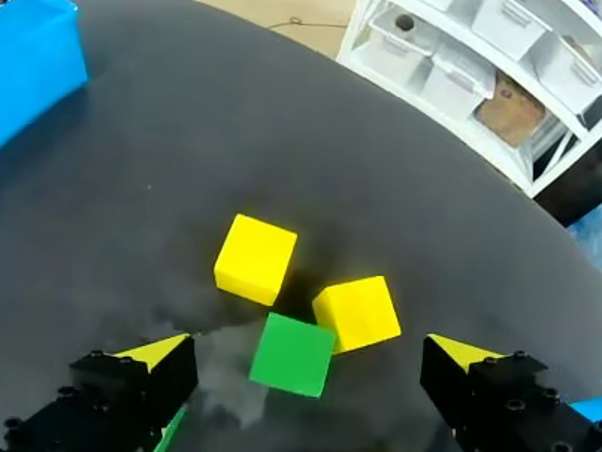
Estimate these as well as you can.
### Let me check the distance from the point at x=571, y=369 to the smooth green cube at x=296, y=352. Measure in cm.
23.2

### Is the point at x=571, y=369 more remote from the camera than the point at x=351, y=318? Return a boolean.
True

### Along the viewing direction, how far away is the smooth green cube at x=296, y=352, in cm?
11.8

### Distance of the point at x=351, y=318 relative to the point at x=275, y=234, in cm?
4.9

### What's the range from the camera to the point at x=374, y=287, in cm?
13.8

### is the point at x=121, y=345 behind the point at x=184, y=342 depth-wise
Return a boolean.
True

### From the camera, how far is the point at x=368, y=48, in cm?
127.1

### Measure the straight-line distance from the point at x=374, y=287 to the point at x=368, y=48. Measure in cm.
144.3

